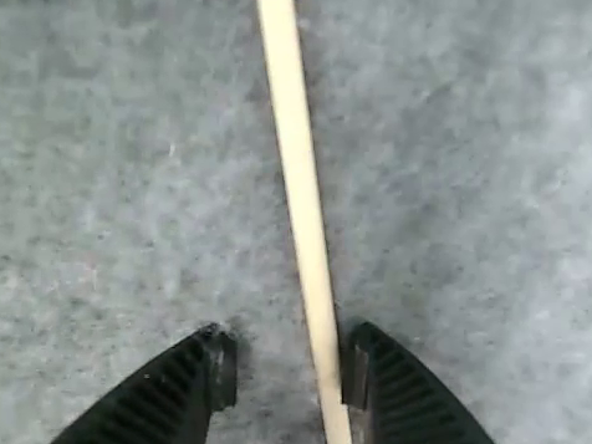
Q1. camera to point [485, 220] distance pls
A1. The depth at point [485, 220] is 0.114 m.

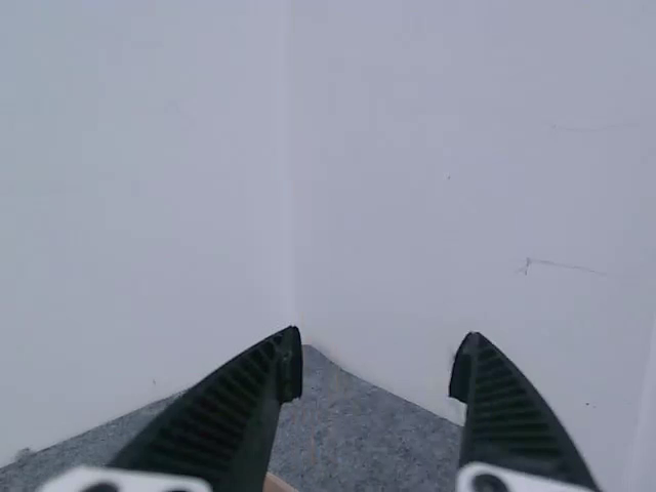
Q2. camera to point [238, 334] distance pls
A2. The depth at point [238, 334] is 0.561 m.

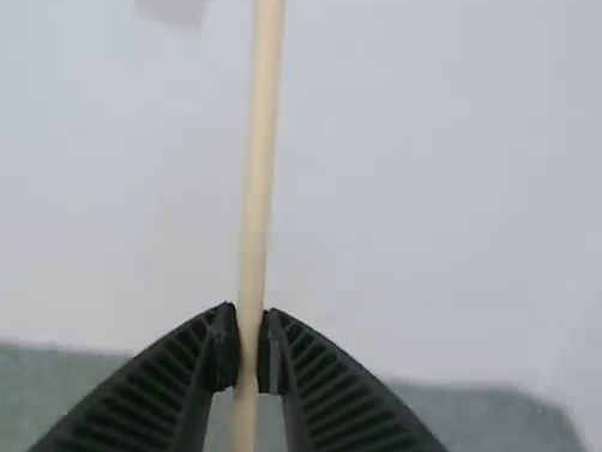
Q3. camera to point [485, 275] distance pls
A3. The depth at point [485, 275] is 0.601 m.

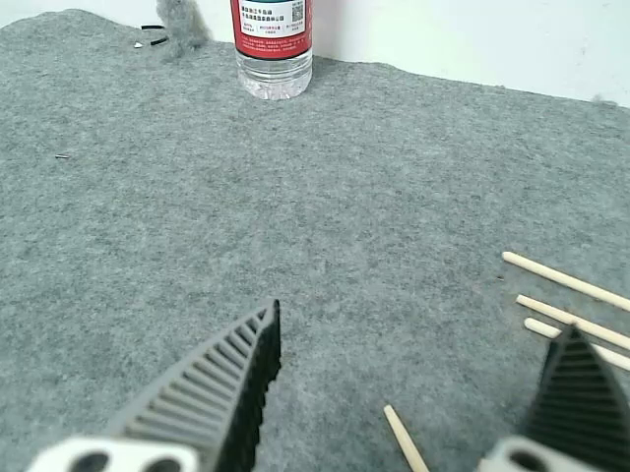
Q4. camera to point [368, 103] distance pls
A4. The depth at point [368, 103] is 0.362 m.

